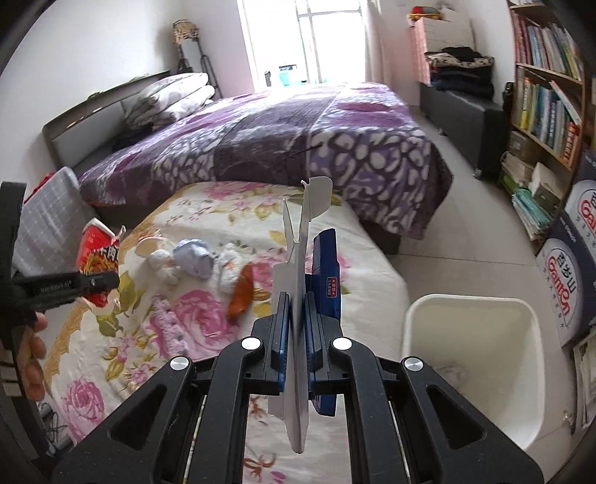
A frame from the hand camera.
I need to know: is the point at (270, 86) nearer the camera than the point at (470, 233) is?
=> no
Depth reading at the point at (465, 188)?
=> around 0.849 metres
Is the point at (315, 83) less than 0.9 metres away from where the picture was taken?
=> no
